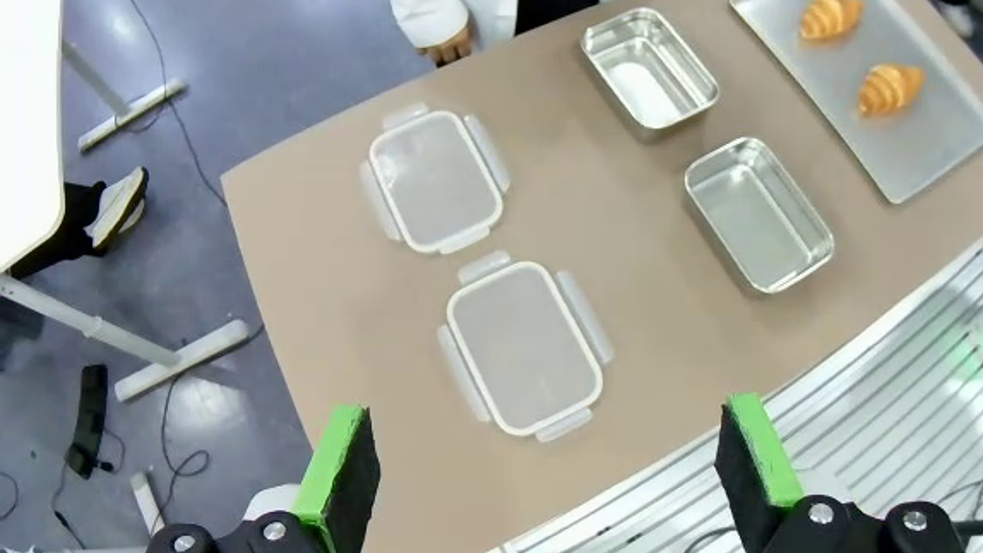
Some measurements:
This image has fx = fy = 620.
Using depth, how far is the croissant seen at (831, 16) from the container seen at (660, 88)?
approx 312 mm

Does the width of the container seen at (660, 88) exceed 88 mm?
Yes

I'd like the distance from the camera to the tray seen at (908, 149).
808 mm from the camera.

